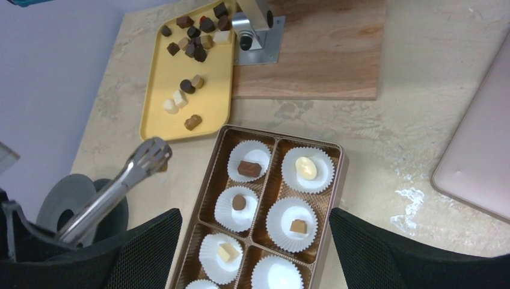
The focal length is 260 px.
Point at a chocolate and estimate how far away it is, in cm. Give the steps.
Position in the image: (248, 168)
Edges: (238, 167), (260, 171)
Apparent size = √((260 - 238)² + (171 - 167)²) = 22 px
True size ≈ 3.8 cm
Distance = focal length · true size / apparent size = 260 · 3.8 / 22 = 44.9 cm
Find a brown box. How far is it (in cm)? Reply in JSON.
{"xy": [270, 188], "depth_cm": 38.9}
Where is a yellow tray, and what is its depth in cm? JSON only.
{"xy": [174, 68], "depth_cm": 57.7}
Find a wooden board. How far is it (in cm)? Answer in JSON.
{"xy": [326, 67], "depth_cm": 42.7}
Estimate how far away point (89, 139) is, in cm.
67.2
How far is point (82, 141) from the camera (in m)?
0.68
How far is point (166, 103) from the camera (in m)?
0.53
